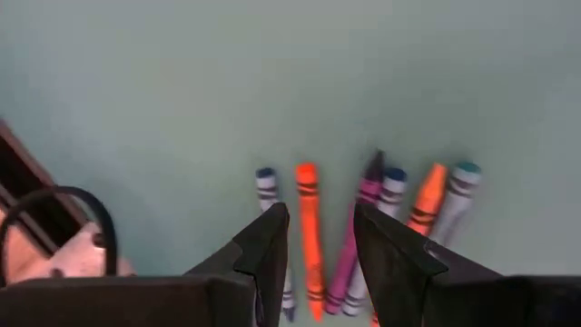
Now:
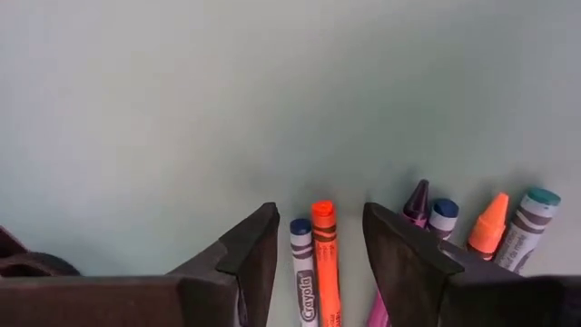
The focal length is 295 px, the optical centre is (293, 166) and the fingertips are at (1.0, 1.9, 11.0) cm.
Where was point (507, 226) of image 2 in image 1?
[444, 191]
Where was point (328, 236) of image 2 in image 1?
[309, 191]
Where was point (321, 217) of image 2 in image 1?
[304, 175]
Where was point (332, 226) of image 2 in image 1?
[313, 183]
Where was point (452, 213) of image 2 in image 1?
[400, 178]
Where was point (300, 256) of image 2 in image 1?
[267, 197]
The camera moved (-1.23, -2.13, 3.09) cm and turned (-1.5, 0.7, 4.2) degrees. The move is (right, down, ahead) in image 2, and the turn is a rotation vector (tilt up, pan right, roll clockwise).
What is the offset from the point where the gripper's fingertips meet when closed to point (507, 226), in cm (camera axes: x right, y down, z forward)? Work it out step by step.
In image 1: (444, 191)
Lens distortion: small
With the camera's turn undone = (444, 191) rotated by (1.5, -0.7, -4.2) degrees = (440, 172)
Parallax in x = 440 - 507 = -67 px
Pixels from centre = 440 - 293 = 147 px
Depth = (focal length × move right - pixels from centre × move ahead) / parallax = (295 × (-1.23) - 147 × 3.09) / (-67) = (-362.85 - 454.23) / (-67) = -817.08 / (-67) = 12.2 cm
Right of the camera ≈ 9.0 cm
Down from the camera ≈ 2.5 cm
Offset = (right, down, depth) - fingertips = (9.0, 2.5, 12.2) - (1.0, 1.9, 11.0) = (8.0, 0.6, 1.2) cm
Between the fingers? no
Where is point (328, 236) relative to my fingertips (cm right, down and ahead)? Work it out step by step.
In image 1: (309, 191)
Lens distortion: small
With the camera's turn undone = (309, 191) rotated by (1.5, -0.7, -4.2) degrees = (307, 182)
Parallax in y = 182 - 236 = -54 px
Pixels from centre = 182 - 166 = 16 px
Depth = (focal length × move down - pixels from centre × move ahead) / parallax = (295 × (-2.13) - 16 × 3.09) / (-54) = (-628.35 - 49.44) / (-54) = -677.79 / (-54) = 12.6 cm
Right of the camera = (x - centre x) × depth / focal length = (328 - 293) × 12.6 / 295 = 1.5 cm
Down from the camera = (y - centre y) × depth / focal length = (236 - 166) × 12.6 / 295 = 3.0 cm
Offset = (right, down, depth) - fingertips = (1.5, 3.0, 12.6) - (1.0, 1.9, 11.0) = (0.5, 1.1, 1.6) cm
Between the fingers? maybe
